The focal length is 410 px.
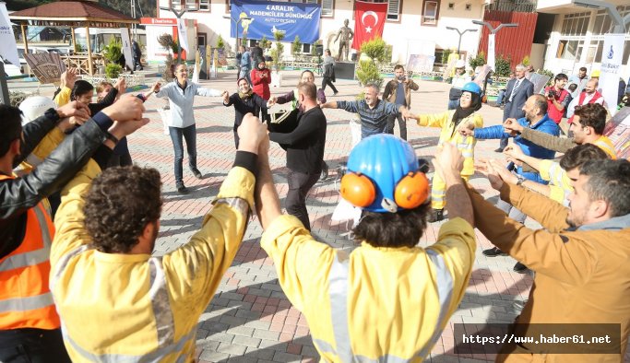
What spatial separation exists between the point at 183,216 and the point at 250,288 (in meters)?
2.21

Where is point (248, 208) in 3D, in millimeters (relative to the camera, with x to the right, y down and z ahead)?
(-276, 113, 1701)

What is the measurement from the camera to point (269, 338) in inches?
144

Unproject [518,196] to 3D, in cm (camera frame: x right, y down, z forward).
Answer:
(117, 9, 235)

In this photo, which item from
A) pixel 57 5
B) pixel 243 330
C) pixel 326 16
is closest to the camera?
pixel 243 330

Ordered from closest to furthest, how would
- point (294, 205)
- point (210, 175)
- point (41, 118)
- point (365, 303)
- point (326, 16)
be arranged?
point (365, 303) < point (41, 118) < point (294, 205) < point (210, 175) < point (326, 16)

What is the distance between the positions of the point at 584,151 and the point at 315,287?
2.06 meters

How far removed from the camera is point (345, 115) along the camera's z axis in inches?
555

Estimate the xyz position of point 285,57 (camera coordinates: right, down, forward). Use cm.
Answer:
(-237, -994, 3284)

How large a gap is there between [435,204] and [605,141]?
2.45m

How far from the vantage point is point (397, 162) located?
1.56 m

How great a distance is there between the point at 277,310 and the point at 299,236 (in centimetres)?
270

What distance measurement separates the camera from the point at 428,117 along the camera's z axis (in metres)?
5.66

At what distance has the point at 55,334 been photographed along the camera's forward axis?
210 cm

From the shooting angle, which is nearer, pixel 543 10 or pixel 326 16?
pixel 543 10

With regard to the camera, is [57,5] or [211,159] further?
[57,5]

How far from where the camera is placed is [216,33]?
33312 millimetres

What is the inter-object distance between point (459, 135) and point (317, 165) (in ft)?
6.71

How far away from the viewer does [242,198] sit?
168cm

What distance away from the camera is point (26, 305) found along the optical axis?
1978 mm

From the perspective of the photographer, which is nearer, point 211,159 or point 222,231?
point 222,231

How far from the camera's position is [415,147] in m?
10.5

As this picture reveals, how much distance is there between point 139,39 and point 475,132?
37.0 m
